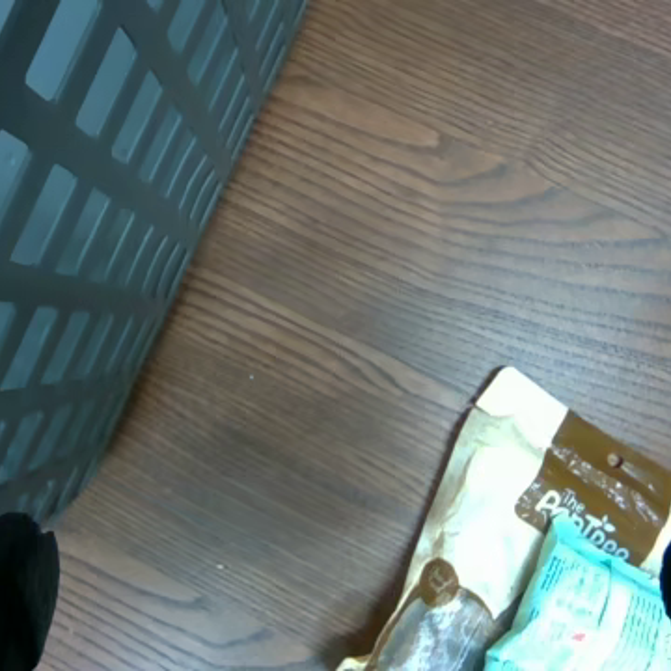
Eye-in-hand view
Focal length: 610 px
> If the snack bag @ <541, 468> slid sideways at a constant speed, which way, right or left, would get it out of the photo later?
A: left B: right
A
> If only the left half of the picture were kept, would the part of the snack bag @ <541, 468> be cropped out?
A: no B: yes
B
